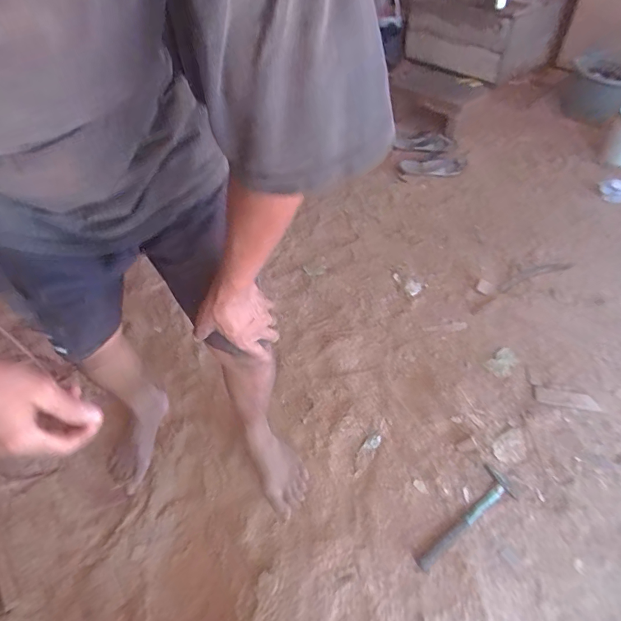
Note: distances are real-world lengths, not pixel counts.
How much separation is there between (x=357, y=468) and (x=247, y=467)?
0.253 m

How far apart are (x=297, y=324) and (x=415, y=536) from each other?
1.944 ft

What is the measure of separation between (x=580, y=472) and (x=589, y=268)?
61.5cm

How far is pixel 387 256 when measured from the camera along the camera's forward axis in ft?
4.334

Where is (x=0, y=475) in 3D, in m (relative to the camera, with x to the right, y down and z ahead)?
(-0.682, 0.363, 0.927)

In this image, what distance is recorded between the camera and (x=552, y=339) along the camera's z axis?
1.063 m

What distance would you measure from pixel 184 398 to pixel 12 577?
47.8 centimetres

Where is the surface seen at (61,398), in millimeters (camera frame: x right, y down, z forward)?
(-248, 88, 420)

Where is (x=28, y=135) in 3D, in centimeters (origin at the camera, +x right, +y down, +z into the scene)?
(-23.8, -14.8, 35.7)

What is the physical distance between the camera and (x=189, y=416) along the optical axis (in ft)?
3.542

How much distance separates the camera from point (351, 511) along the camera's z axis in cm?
88.0

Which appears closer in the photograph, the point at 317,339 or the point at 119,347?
the point at 119,347

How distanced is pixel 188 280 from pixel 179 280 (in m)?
0.018

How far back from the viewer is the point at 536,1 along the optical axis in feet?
4.928

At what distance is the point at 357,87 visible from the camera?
11.36 inches

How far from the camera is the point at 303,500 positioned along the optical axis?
906mm

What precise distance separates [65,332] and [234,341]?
0.289 m

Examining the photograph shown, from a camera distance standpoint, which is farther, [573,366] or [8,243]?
[573,366]

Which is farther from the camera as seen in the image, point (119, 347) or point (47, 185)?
point (119, 347)

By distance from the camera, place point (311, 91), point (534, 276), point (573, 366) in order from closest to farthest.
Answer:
point (311, 91)
point (573, 366)
point (534, 276)

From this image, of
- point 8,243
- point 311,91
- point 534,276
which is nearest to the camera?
point 311,91

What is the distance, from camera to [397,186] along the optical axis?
1502 mm

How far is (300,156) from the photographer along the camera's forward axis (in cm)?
31.4
